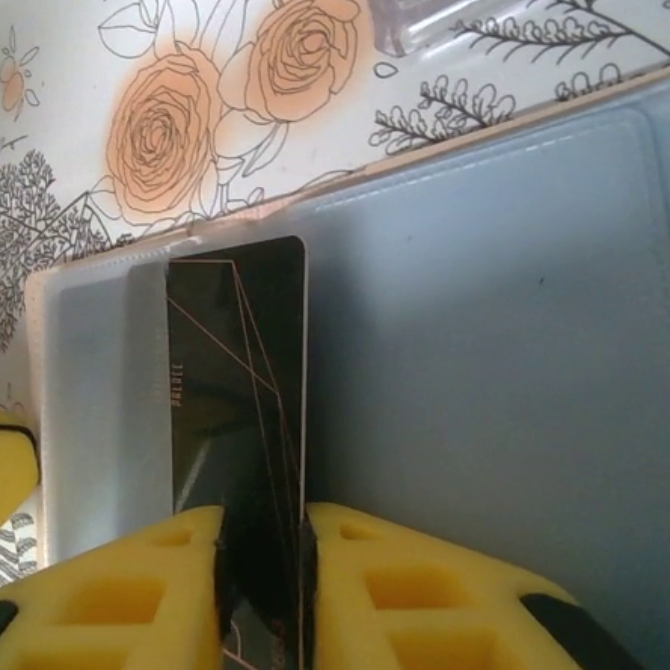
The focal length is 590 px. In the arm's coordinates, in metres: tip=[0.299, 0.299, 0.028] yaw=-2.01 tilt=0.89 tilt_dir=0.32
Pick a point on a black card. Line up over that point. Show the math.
Black card: at (237, 368)
Where the gripper would land: (266, 531)
Gap right in the picture ≈ -0.001 m
Gap up in the picture ≈ 0.026 m
Picture right, in the arm's axes = (cos(yaw), sin(yaw)) = (cos(-2.01), sin(-2.01)) = (-0.425, -0.905)
Picture up, in the arm's axes = (-sin(yaw), cos(yaw)) = (0.905, -0.425)
Move = gap right * picture right + gap up * picture up = -0.001 * (-0.425, -0.905) + 0.026 * (0.905, -0.425) = (0.024, -0.010) m
Target = tip + move = (0.299, 0.299) + (0.024, -0.010) = (0.323, 0.289) m
Length of the move = sqrt(0.024^2 + (-0.010)^2) = 0.026 m
Lined up to begin with (within 0.02 m)? 0.026 >= 0.02, so no
